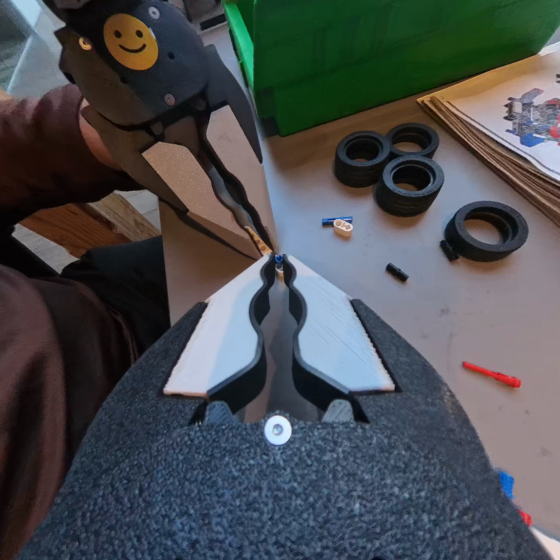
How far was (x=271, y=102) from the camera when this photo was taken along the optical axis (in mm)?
209

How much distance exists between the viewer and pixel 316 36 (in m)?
0.173

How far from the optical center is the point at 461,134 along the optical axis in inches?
7.91

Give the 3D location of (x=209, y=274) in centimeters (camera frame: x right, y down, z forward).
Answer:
(-5.8, -0.4, 19.3)

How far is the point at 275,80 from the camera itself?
0.633 feet

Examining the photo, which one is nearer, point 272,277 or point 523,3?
point 272,277

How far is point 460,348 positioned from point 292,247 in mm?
130

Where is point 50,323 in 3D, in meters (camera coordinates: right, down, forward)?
(-0.198, 0.037, 0.202)

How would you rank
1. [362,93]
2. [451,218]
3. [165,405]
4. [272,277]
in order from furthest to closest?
[362,93] → [451,218] → [272,277] → [165,405]

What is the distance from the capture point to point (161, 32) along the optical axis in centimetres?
13.1

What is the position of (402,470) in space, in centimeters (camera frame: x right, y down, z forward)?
(2.4, 3.7, 4.6)

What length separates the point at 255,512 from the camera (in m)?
0.041

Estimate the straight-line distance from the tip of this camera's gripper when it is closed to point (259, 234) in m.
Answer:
0.041

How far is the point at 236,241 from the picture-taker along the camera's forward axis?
0.170 metres

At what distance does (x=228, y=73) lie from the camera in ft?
0.490

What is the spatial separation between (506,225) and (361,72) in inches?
6.78

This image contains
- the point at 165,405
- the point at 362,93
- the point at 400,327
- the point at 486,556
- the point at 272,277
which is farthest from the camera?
the point at 362,93

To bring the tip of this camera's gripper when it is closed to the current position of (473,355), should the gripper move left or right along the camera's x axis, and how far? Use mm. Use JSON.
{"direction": "right", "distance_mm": 116}

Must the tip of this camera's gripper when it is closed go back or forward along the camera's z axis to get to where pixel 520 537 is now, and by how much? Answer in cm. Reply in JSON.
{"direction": "back", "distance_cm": 11.2}

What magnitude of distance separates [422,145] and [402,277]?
0.132m

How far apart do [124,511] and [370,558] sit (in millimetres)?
41

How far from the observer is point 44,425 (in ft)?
0.564

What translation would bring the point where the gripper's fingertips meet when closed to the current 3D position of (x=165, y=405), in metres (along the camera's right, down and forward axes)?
(-0.029, 0.046, -0.093)

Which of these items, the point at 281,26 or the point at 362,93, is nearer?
the point at 281,26

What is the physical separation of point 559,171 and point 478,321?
0.384 feet

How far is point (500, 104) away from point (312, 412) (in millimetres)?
287

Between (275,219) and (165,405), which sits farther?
(275,219)
